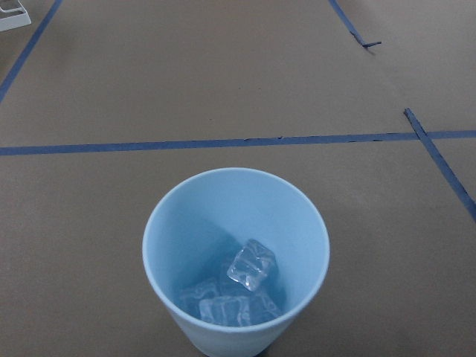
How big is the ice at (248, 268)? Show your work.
Physical span ~ 2.4 cm
Opposite edges: (238, 282), (266, 247)
Apparent span = sqrt((266 - 238)**2 + (282 - 247)**2) = 45 px
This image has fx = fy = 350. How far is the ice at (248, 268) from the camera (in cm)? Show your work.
Distance = focal length * physical span / apparent span = 350 * 2.4 / 45 = 18.7 cm
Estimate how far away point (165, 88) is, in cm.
35.5
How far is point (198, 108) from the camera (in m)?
0.34
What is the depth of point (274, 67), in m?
0.39
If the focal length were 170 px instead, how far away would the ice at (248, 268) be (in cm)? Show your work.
Distance = focal length * physical span / apparent span = 170 * 2.4 / 45 = 9.1 cm
